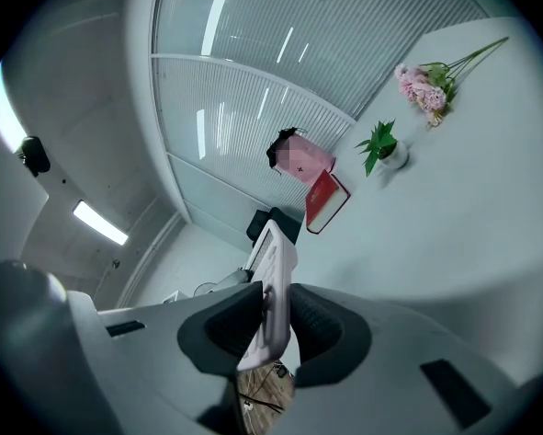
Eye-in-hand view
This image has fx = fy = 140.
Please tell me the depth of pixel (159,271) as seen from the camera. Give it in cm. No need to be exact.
The camera is 276 centimeters from pixel (159,271).
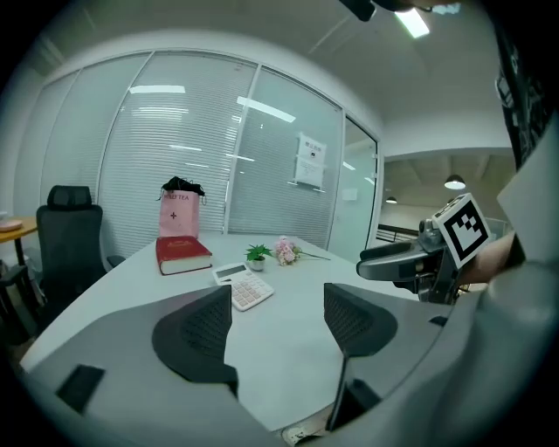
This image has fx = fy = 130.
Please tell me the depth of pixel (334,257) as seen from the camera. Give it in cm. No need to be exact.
The camera is 73 centimeters from pixel (334,257).
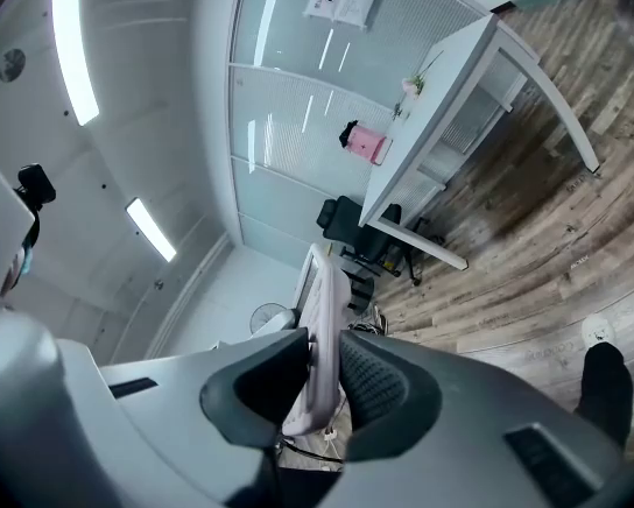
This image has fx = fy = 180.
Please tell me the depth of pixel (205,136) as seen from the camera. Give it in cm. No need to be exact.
The camera is 188 centimeters from pixel (205,136).
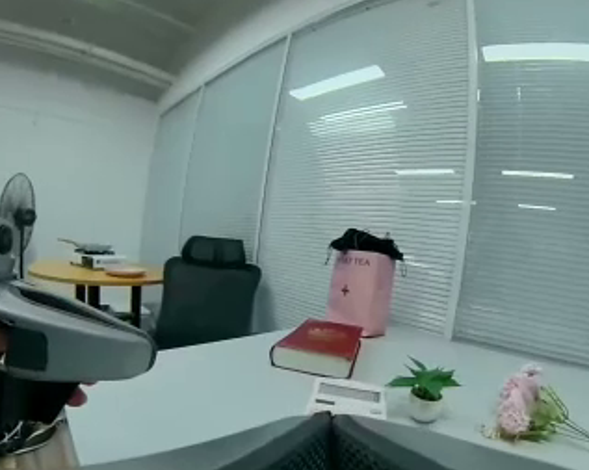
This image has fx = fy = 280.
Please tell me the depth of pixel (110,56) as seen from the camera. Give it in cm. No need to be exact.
The camera is 265 centimeters from pixel (110,56).
